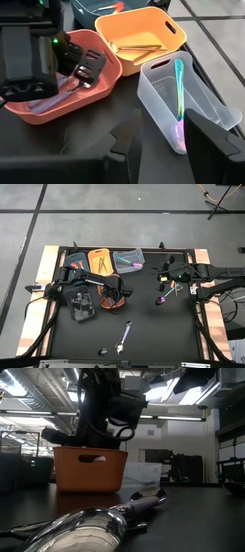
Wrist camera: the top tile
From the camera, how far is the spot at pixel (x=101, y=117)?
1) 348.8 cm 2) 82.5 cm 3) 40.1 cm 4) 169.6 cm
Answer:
3
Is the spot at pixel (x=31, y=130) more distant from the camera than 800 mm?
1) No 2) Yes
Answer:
1
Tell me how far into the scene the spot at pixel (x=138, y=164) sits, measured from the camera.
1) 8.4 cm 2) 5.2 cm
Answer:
1
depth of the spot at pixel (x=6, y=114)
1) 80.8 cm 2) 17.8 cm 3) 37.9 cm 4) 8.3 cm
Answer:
3
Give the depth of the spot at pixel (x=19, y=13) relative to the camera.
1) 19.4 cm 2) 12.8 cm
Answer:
1
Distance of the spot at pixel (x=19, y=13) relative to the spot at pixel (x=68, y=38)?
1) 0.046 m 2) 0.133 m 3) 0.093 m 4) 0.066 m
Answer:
2
